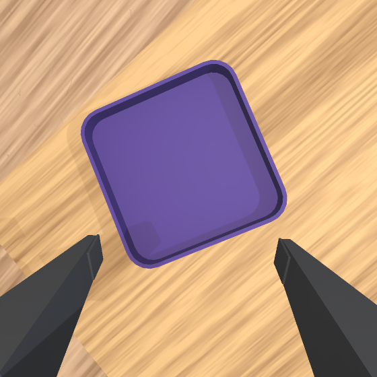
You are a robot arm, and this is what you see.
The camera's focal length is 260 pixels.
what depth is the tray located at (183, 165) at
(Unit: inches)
About 9 inches.
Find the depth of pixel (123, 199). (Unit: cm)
About 22 centimeters.
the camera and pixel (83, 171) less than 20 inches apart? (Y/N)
Y.
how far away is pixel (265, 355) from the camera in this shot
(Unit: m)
About 0.21 meters.
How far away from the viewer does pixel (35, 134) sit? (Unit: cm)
About 23 centimeters.
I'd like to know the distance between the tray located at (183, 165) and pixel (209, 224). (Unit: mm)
About 55 millimeters.
